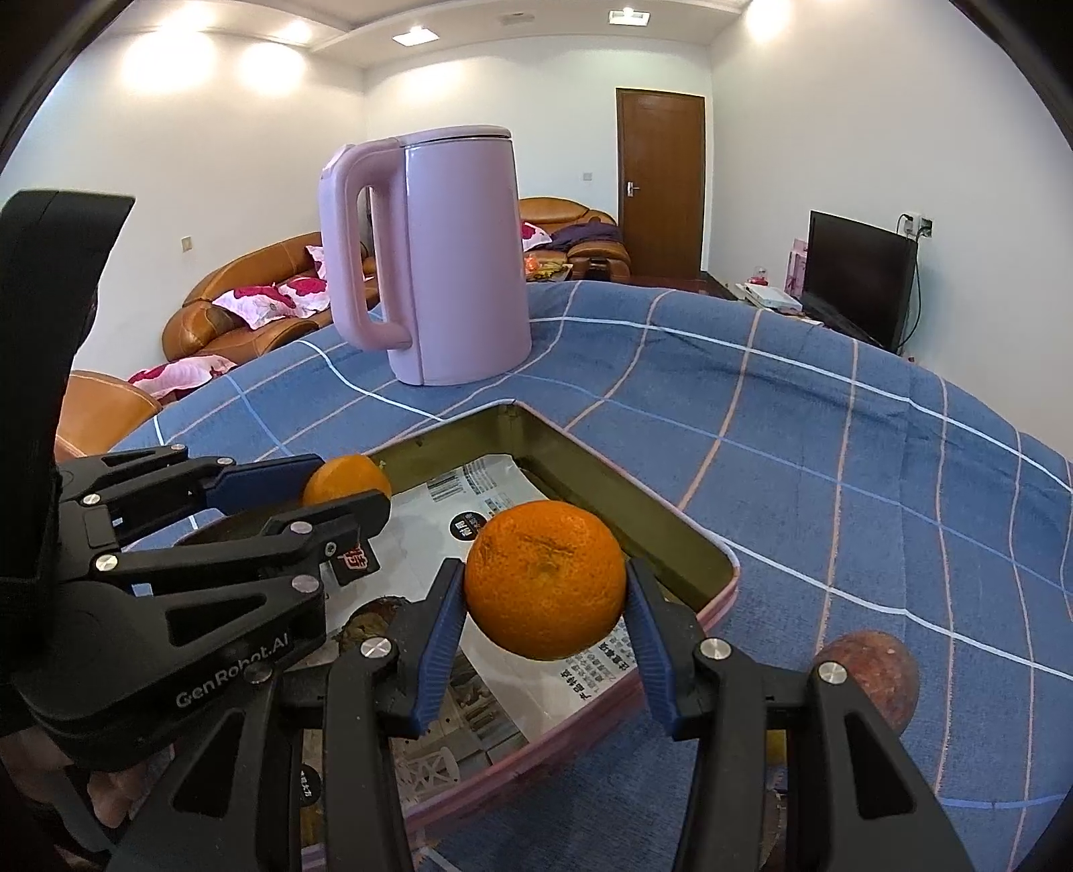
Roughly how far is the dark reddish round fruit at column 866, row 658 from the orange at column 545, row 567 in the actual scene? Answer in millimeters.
about 111 mm
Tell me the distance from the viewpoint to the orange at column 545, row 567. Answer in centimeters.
about 9.9 cm
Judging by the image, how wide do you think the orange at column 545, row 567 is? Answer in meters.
about 0.042 m
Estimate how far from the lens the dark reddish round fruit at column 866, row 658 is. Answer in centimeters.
about 9.0 cm
